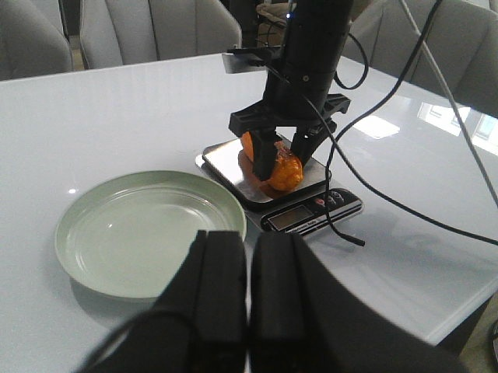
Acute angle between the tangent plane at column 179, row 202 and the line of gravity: 85 degrees
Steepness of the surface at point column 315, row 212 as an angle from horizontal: 3 degrees
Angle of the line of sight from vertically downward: 54 degrees
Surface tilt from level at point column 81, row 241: 18 degrees
